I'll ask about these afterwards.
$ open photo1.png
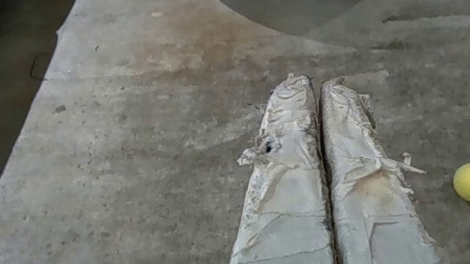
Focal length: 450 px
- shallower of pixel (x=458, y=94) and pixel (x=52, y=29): pixel (x=458, y=94)
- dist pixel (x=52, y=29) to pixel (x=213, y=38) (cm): 43
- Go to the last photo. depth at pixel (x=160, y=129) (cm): 92
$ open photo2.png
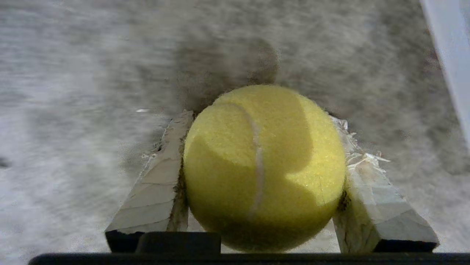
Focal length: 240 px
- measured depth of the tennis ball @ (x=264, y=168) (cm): 7
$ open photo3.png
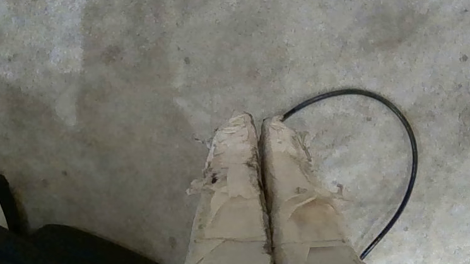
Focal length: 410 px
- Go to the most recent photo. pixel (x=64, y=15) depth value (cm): 44
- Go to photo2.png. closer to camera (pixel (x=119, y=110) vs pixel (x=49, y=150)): pixel (x=119, y=110)
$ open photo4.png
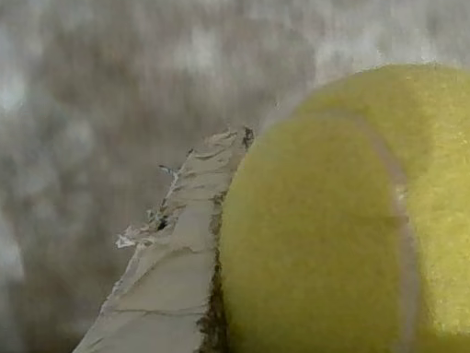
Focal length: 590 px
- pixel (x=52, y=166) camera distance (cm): 37
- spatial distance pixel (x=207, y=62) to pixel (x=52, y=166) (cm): 12
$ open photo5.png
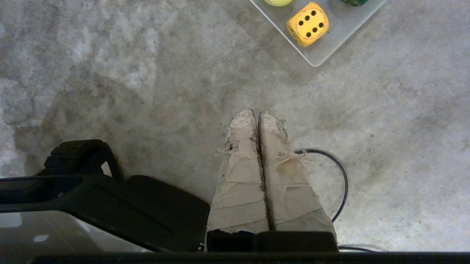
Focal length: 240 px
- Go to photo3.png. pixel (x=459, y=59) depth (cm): 45
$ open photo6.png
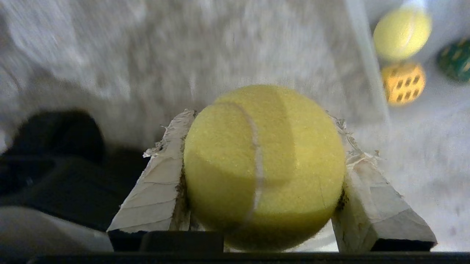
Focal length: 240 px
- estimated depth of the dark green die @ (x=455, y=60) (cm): 34
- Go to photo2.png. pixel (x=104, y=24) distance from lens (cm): 12
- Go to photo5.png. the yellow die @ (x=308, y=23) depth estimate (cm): 36
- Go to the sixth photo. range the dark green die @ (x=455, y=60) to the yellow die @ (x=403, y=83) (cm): 8
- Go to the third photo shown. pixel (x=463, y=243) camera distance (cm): 52
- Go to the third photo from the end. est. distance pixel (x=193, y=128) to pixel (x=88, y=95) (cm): 6
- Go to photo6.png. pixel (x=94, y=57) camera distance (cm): 39
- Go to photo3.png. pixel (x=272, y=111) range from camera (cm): 47
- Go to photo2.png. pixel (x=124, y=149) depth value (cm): 15
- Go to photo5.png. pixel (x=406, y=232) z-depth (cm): 56
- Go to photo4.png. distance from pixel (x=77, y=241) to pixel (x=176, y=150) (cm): 11
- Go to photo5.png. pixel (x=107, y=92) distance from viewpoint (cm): 46
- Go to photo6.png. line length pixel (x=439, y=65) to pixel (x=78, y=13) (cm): 57
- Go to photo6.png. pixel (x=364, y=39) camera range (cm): 36
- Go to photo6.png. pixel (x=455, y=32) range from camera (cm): 35
